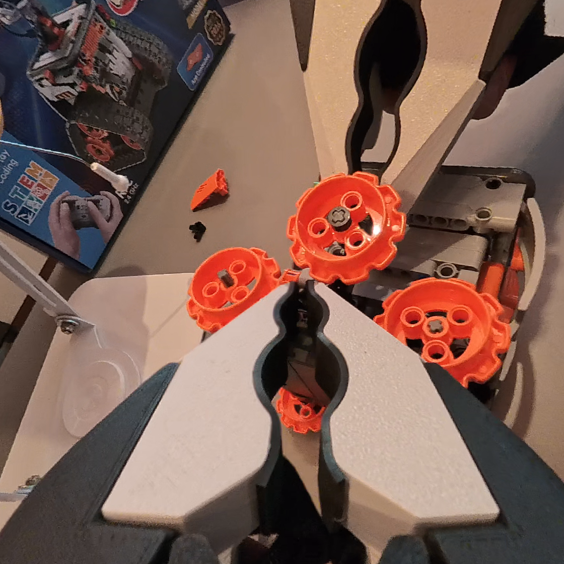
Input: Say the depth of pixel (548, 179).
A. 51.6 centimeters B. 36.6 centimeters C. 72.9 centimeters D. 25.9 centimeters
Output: D
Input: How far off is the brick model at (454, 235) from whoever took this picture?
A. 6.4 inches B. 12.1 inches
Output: A
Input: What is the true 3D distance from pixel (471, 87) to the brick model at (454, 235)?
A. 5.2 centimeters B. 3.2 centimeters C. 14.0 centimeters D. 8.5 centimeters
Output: A
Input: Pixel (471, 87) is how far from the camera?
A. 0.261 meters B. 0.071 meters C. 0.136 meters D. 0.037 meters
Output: C
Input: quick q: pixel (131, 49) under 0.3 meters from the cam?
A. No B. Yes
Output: A
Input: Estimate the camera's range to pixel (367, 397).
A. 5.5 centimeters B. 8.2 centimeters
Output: B
